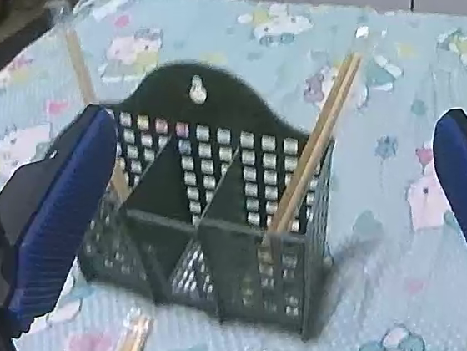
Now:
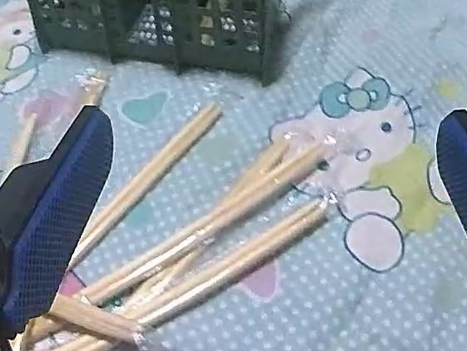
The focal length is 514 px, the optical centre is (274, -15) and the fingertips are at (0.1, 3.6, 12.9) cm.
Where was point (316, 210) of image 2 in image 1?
out of view
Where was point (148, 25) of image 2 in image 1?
[192, 274]
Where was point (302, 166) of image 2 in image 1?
out of view
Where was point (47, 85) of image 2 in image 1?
[91, 321]
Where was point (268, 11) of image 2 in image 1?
[311, 264]
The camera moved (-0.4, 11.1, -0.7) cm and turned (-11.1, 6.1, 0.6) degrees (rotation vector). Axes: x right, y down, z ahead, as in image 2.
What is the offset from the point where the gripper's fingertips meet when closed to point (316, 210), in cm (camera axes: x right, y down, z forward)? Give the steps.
In image 1: out of view, so can't triangulate
Estimated depth ≈ 23.6 cm
Right of the camera ≈ 2.1 cm
Down from the camera ≈ 11.1 cm
Offset = (right, down, depth) - fingertips = (2.1, 11.1, 23.6) - (0.1, 3.6, 12.9) = (2.0, 7.5, 10.7) cm
Between the fingers? no
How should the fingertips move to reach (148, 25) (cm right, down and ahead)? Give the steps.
In image 1: (192, 274)
Lens distortion: too large to triangulate
Estimated depth ≈ 33.5 cm
Right of the camera ≈ -8.4 cm
Down from the camera ≈ 2.6 cm
Offset = (right, down, depth) - fingertips = (-8.4, 2.6, 33.5) - (0.1, 3.6, 12.9) = (-8.5, -1.0, 20.6) cm
Between the fingers? no
